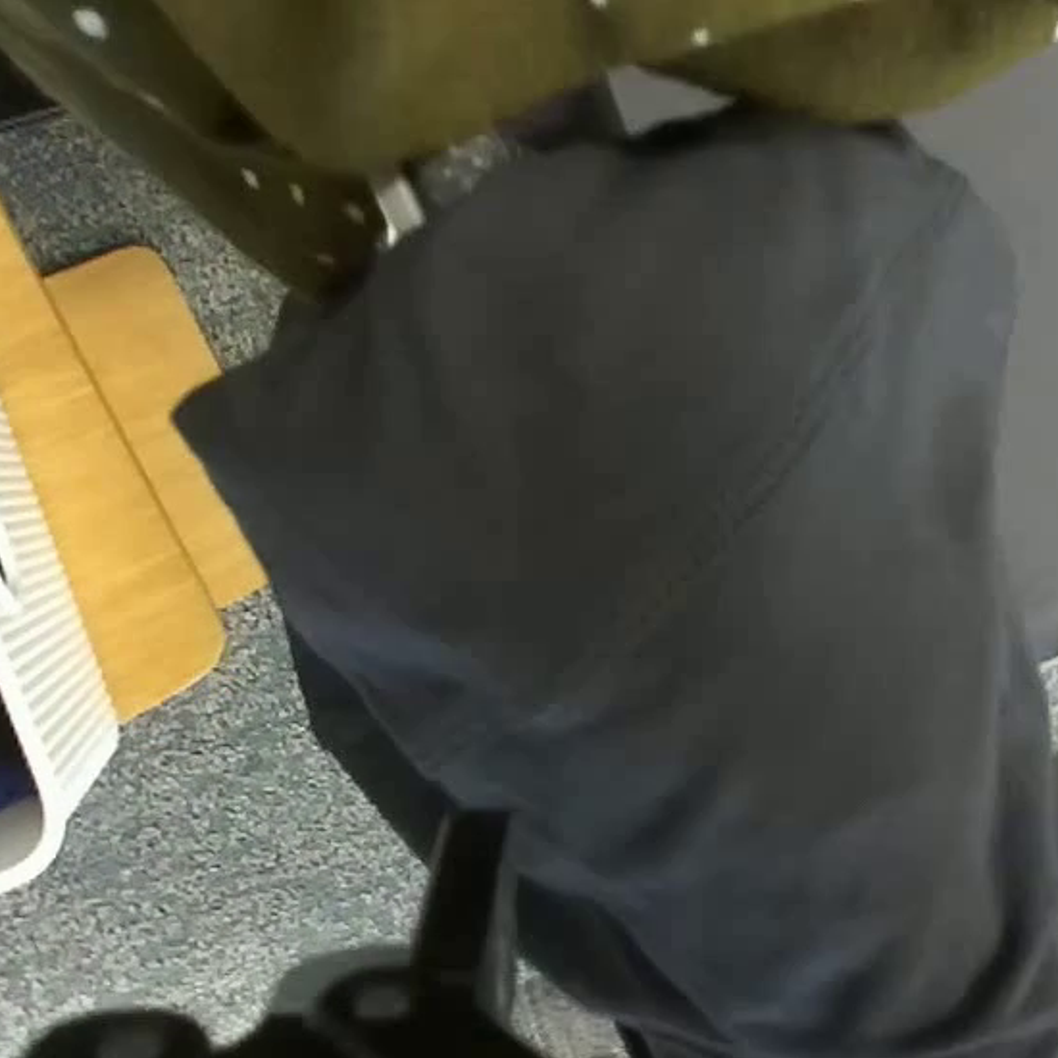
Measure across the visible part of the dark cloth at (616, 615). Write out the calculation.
Real size ≈ 13.0 cm
Edges: (579, 138), (649, 1028)
Apparent size = √((649 − 579)² + (1028 − 138)²) = 893 px
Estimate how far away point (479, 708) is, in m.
0.187
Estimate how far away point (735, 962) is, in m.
0.199
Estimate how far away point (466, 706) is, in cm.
19.1
